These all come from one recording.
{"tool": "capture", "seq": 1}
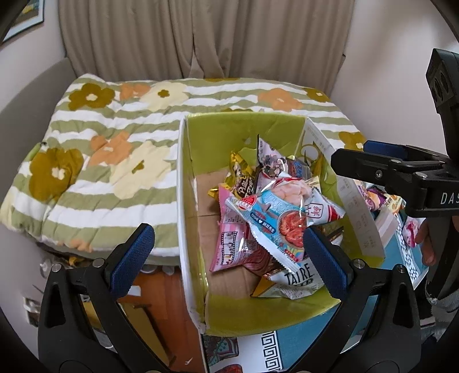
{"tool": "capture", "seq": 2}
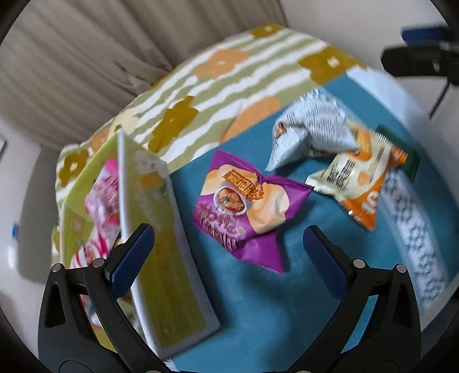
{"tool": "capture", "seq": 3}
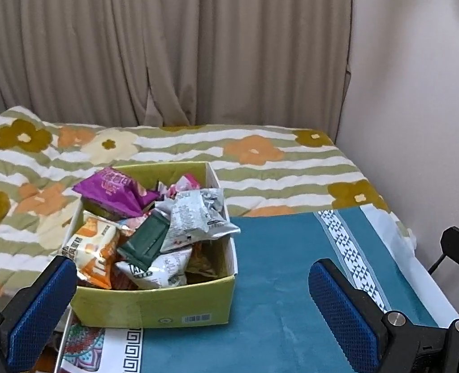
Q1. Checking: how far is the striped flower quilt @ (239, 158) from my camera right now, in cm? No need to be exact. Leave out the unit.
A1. 132

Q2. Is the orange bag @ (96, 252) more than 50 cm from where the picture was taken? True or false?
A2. False

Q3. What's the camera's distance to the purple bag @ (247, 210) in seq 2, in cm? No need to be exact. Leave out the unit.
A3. 17

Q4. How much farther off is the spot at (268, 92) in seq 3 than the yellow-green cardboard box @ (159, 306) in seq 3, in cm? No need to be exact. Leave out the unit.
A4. 126

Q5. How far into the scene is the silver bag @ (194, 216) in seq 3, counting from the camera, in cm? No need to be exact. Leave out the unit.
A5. 41

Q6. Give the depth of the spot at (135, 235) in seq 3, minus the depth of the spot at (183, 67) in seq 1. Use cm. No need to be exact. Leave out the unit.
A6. -65

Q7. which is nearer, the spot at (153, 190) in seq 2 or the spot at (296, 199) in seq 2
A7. spot at (296, 199) in seq 2

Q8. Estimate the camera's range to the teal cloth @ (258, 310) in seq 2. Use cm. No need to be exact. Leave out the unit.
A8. 16

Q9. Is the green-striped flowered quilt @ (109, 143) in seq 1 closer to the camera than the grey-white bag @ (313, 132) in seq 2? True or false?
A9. False

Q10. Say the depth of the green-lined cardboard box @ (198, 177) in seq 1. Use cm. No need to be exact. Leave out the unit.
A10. 36

